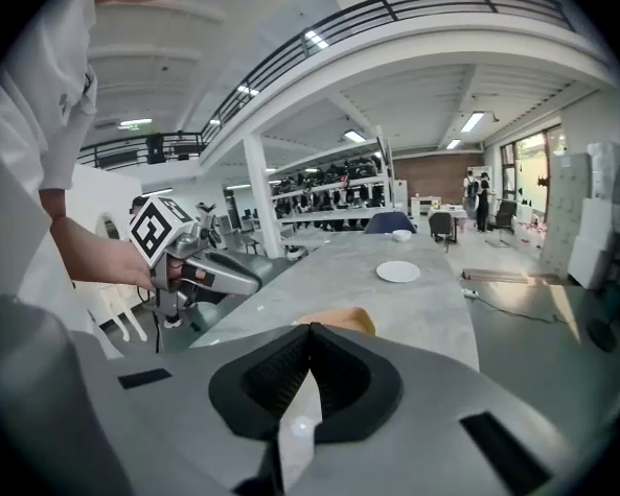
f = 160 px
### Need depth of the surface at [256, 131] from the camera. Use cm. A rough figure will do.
233

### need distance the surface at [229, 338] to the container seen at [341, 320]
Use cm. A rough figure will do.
31

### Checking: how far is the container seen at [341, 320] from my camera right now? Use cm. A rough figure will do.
38

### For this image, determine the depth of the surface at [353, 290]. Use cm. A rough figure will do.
51

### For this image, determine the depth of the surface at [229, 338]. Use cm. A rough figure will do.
38

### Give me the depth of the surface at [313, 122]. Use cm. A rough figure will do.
288

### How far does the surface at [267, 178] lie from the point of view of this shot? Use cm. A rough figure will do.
273

